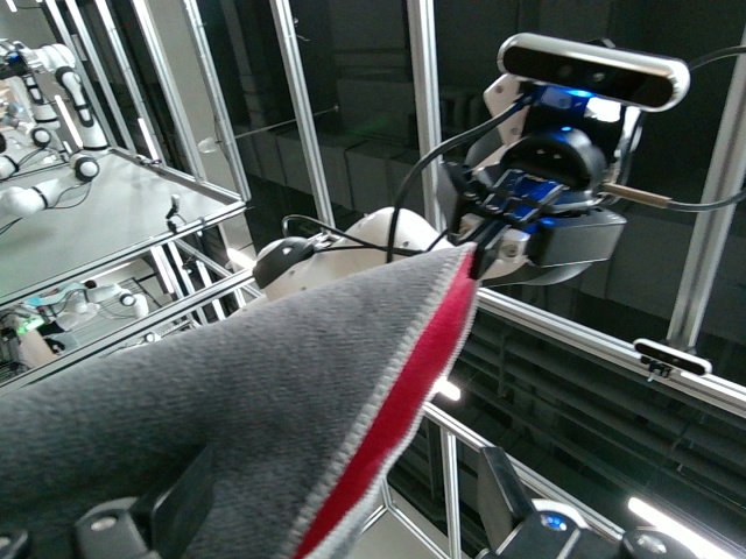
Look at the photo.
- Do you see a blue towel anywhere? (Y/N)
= N
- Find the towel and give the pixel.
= (268, 419)
